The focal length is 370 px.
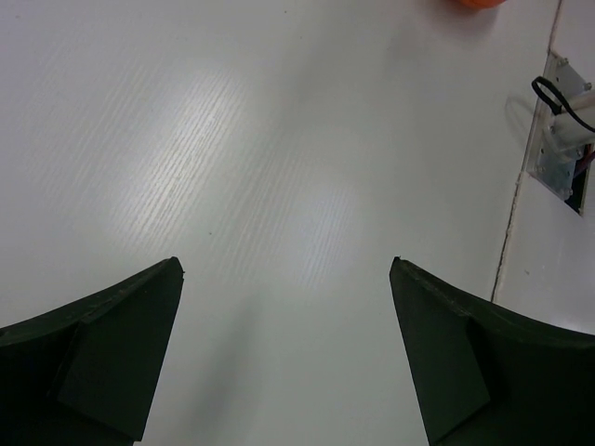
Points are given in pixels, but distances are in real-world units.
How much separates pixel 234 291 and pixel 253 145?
0.122m

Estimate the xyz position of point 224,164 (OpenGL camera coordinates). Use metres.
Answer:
(-0.062, 0.048, -0.296)

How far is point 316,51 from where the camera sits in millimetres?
346

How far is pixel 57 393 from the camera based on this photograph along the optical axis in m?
0.074

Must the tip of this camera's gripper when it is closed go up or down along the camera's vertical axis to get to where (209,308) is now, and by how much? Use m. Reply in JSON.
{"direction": "down", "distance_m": 0.047}

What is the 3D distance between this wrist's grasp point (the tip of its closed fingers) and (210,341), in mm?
157

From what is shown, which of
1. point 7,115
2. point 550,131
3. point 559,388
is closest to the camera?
point 559,388

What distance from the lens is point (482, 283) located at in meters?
0.408

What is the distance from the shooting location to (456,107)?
0.422 metres

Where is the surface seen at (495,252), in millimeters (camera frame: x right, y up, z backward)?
(228, -34, -423)

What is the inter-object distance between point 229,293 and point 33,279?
0.129m

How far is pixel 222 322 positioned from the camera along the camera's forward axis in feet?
0.921

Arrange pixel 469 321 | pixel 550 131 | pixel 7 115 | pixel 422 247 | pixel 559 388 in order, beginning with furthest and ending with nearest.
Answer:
pixel 550 131 > pixel 422 247 > pixel 7 115 > pixel 469 321 > pixel 559 388

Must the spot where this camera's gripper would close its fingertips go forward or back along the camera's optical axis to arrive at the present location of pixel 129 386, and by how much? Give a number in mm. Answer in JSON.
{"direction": "back", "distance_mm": 44}

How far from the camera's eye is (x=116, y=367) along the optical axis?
9.8cm

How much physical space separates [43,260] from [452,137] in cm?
40.4

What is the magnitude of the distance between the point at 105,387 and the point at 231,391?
20.5cm

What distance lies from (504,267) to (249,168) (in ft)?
1.049

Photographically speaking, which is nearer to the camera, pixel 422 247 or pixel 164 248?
pixel 164 248

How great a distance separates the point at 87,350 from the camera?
0.085 meters

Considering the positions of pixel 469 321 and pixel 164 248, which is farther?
pixel 164 248

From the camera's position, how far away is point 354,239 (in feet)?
1.120

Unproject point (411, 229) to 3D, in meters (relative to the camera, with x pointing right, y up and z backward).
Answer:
(0.113, -0.007, -0.372)

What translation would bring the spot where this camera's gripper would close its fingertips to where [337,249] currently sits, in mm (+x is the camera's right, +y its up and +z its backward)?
(39, -5, -183)

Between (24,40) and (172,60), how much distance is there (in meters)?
0.095

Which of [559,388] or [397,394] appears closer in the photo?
[559,388]

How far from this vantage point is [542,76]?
1.541 feet
